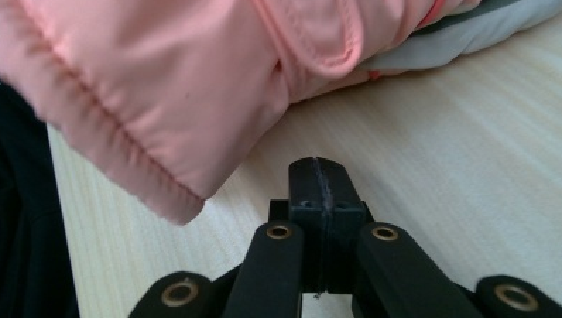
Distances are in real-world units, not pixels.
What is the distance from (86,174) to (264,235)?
14.3cm

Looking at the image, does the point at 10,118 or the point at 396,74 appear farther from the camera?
the point at 10,118

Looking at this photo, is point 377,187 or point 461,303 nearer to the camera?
point 461,303

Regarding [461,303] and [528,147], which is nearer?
[461,303]

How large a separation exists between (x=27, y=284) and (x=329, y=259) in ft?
0.836

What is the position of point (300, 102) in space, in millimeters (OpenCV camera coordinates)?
(9, -27, 147)

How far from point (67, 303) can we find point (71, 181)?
11.8 cm

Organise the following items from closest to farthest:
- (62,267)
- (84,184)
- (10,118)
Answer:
(84,184) < (62,267) < (10,118)

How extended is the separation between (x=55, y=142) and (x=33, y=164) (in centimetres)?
11.7

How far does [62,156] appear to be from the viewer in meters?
0.179

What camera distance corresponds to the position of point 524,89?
12.0 cm

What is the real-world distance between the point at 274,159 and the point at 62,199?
0.400 feet

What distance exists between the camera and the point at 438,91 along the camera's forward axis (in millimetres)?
129

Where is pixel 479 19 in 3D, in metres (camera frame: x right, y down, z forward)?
(0.083, -0.059, 0.128)

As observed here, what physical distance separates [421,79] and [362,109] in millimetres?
28

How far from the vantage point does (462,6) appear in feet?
0.395

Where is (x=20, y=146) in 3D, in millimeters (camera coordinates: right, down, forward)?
(-236, -11, 277)

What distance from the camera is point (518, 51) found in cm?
12.6

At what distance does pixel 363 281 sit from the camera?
70 mm

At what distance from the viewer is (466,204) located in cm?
11.1

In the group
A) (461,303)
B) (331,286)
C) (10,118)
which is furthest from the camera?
(10,118)

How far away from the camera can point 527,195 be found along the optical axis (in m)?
0.107

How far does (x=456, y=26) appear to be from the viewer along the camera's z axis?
0.425 ft
